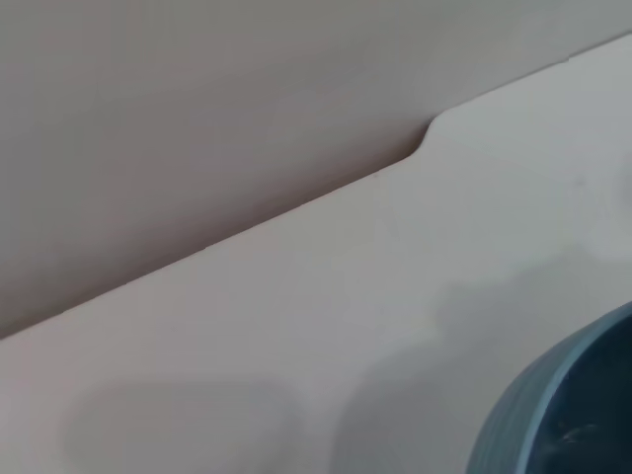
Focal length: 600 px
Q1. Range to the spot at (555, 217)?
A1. 396 mm

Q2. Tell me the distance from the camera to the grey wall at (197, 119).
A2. 301 mm

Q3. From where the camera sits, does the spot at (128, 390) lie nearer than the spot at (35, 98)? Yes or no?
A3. no

